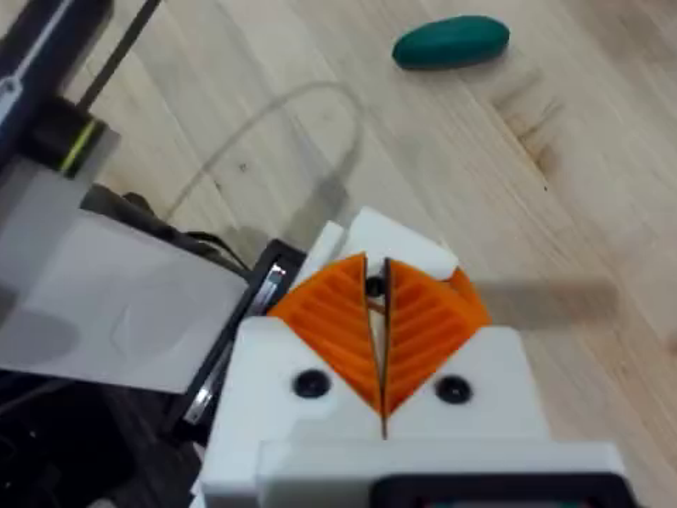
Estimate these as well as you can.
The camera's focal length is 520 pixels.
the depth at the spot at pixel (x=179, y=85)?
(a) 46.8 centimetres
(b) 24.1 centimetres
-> a
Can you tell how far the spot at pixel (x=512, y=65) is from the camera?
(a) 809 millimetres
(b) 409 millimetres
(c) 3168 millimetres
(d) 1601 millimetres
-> b
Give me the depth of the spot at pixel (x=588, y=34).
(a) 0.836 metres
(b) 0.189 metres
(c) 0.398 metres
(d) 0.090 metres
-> c
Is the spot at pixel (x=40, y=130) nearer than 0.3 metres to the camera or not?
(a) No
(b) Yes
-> b
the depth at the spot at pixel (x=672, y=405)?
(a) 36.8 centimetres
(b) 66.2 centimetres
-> a
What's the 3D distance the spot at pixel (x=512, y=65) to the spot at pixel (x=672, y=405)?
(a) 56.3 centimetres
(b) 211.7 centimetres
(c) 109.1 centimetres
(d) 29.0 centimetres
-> d
